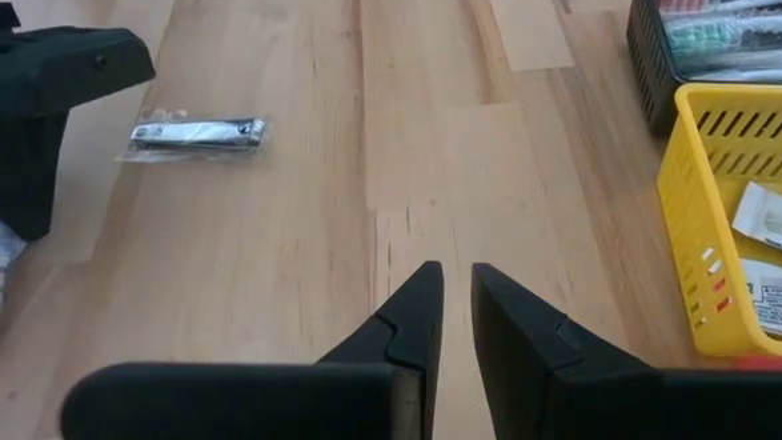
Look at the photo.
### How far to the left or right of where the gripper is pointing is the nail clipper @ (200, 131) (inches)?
left: 5.3

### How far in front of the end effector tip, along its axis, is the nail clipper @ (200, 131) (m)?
0.142

